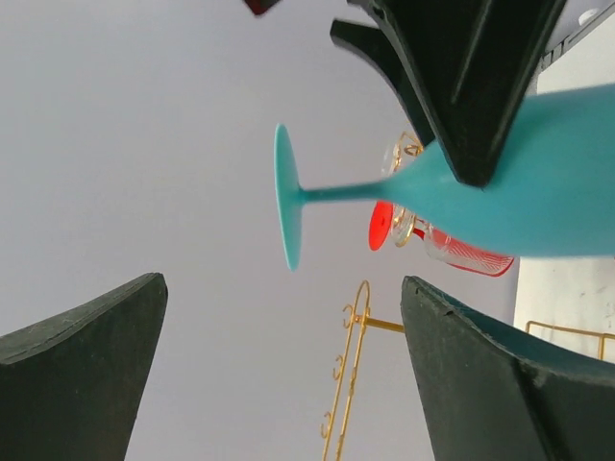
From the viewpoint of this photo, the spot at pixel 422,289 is 12.6 centimetres away.
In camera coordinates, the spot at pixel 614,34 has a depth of 70.0 centimetres.
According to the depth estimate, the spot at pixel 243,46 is 79.6 centimetres from the camera.
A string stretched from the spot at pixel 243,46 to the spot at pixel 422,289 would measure 78.1 centimetres.
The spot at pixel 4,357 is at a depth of 7.2 centimetres.
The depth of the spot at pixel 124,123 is 72.5 centimetres.
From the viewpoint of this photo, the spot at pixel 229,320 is 69.0 centimetres away.
